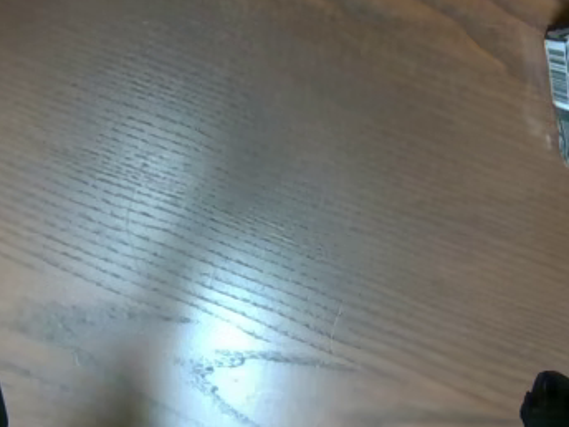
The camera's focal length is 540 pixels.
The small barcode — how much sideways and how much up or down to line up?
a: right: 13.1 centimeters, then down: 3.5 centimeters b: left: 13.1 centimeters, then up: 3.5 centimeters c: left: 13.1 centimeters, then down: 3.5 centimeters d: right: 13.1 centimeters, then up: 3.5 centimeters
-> d: right: 13.1 centimeters, then up: 3.5 centimeters
